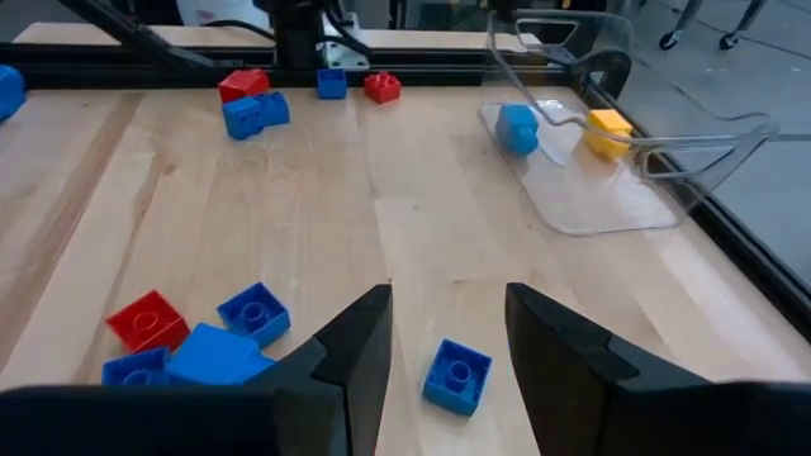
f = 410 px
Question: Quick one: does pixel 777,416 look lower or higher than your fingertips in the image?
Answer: Lower

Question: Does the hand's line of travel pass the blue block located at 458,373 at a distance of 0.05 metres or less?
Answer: No

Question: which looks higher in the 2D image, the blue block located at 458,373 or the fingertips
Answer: The fingertips

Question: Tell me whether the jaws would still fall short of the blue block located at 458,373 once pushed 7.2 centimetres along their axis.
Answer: Yes

